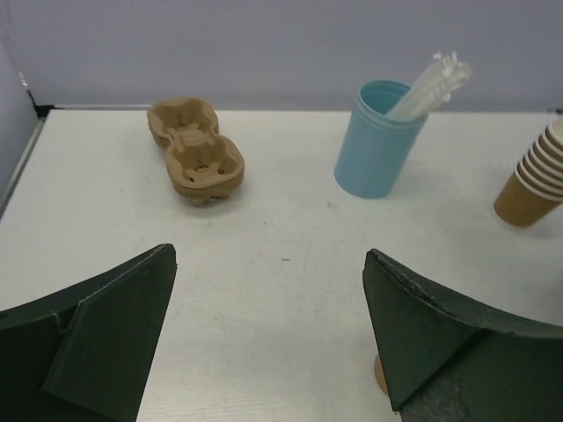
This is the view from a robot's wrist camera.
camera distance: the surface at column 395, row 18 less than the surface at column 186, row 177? No.
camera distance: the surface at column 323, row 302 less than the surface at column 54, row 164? Yes.
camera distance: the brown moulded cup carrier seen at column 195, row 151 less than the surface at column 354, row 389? No.
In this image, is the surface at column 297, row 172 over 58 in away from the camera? No.
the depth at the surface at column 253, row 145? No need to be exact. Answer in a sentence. Along the camera's viewing axis, the surface at column 253, row 145 is 25 in out.
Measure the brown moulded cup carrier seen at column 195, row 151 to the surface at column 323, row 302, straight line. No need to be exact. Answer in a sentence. The distance separating the brown moulded cup carrier seen at column 195, row 151 and the surface at column 323, row 302 is roughly 11 in.
